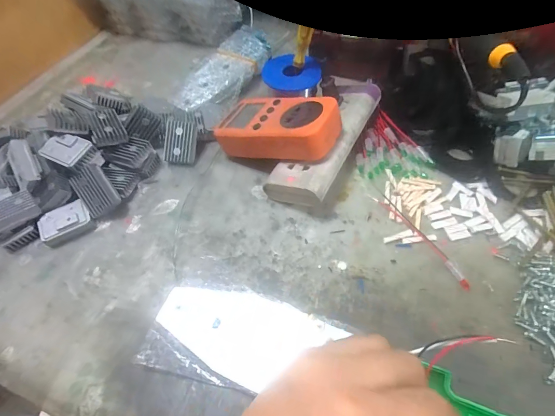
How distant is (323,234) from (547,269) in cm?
18.5

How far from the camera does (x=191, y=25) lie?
481mm

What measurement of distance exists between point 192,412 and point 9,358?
6.13 inches

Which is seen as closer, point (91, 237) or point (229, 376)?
point (229, 376)

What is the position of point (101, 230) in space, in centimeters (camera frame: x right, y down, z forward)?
(-17.6, 2.2, 31.3)

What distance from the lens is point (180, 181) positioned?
13.35 inches

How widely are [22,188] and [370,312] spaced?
35.0cm

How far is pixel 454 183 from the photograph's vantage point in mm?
321

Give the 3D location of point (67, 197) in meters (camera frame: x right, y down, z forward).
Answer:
(-0.210, -0.011, 0.313)

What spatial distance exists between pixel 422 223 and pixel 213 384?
0.227 metres

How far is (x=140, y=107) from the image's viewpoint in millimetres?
352

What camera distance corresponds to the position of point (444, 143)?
1.127ft

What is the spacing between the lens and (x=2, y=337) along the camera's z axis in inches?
10.05

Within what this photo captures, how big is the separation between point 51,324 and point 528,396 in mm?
364

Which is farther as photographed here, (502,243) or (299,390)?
(502,243)

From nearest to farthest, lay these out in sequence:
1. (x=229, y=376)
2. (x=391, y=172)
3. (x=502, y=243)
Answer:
(x=229, y=376)
(x=502, y=243)
(x=391, y=172)

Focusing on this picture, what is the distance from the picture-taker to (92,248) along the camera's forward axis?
30.2cm

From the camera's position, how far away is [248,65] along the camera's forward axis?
42.0 cm

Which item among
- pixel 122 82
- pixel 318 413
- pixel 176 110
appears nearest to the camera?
pixel 318 413

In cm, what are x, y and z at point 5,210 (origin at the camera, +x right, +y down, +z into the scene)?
(-25.5, 0.3, 29.4)

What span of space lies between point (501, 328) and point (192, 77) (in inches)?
16.70

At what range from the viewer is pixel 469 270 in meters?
0.268

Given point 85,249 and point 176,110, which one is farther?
point 176,110
